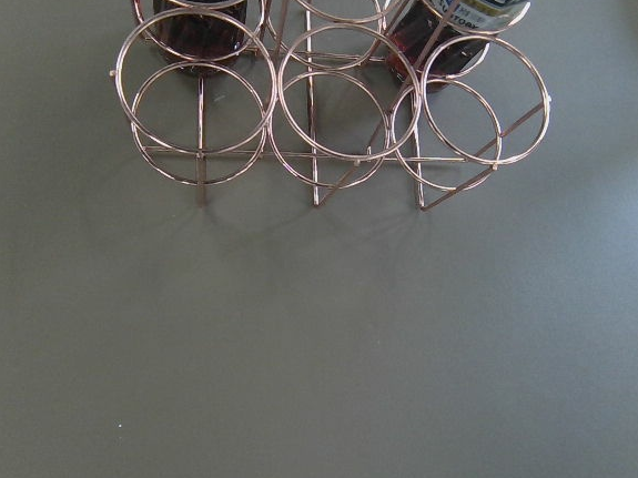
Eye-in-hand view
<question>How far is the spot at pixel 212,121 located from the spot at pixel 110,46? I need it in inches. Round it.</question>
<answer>Approximately 4 in.</answer>
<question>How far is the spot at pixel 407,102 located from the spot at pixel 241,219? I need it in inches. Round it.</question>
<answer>Approximately 7 in.</answer>
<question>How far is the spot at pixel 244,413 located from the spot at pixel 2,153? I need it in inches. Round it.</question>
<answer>Approximately 10 in.</answer>
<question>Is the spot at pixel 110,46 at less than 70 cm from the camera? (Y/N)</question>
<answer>Y</answer>
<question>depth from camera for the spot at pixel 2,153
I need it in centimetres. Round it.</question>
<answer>Looks like 36 cm.</answer>
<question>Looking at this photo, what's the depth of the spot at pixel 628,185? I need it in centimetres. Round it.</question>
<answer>47 cm from the camera.</answer>
